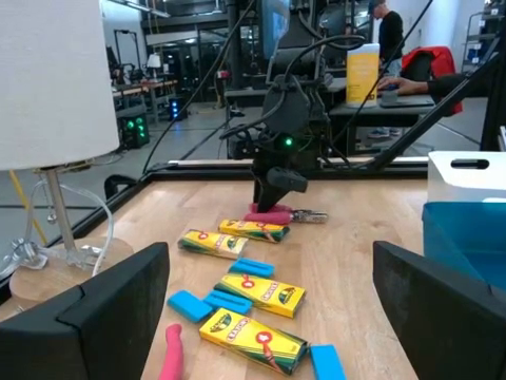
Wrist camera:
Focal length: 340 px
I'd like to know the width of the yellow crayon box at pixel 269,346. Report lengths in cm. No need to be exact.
3 cm

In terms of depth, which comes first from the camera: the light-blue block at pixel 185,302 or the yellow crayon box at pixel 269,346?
the yellow crayon box

